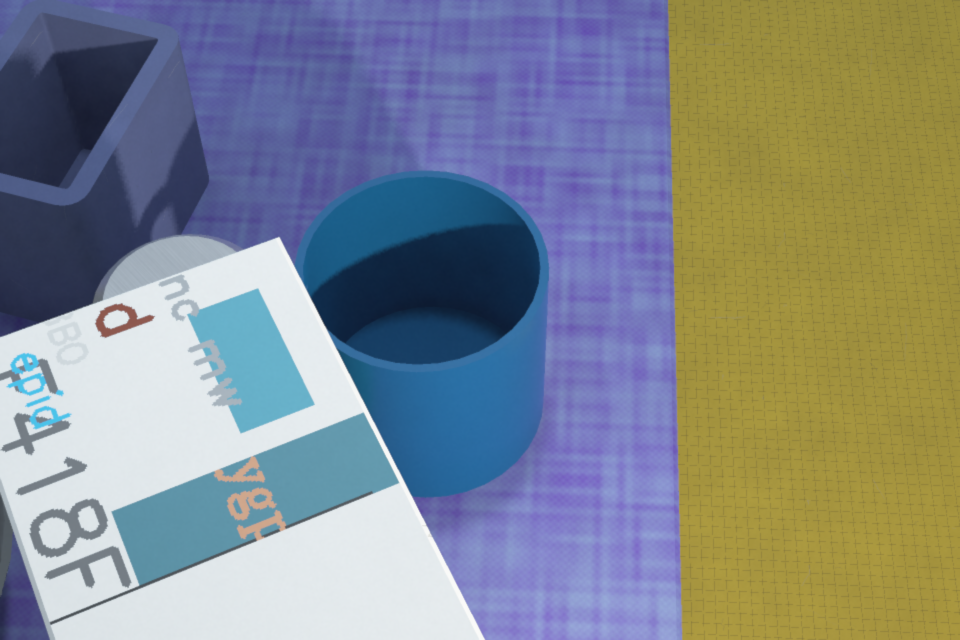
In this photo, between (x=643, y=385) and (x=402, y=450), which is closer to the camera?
(x=402, y=450)

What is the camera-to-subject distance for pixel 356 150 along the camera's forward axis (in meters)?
0.69

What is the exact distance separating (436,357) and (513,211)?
82 millimetres

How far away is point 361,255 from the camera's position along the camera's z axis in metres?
0.60

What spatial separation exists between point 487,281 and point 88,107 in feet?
0.61

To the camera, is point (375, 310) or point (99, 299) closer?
point (99, 299)

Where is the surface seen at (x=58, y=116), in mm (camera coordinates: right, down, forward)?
(-172, -83, 660)

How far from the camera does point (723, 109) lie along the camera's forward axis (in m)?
1.78

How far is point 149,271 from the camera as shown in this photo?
1.584 ft

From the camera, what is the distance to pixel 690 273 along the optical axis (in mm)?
1644

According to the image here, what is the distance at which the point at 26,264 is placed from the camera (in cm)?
60.6

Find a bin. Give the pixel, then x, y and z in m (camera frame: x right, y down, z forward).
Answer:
[58, 130], at (-0.173, -0.078, 0.663)

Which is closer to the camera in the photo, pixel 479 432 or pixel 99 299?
pixel 99 299

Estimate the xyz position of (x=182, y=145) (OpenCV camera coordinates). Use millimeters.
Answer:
(-118, -69, 642)

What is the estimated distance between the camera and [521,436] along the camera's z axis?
1.930ft

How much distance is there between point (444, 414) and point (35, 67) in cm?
22.5

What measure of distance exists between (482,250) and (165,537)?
13.84 inches

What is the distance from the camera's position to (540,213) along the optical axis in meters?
0.67
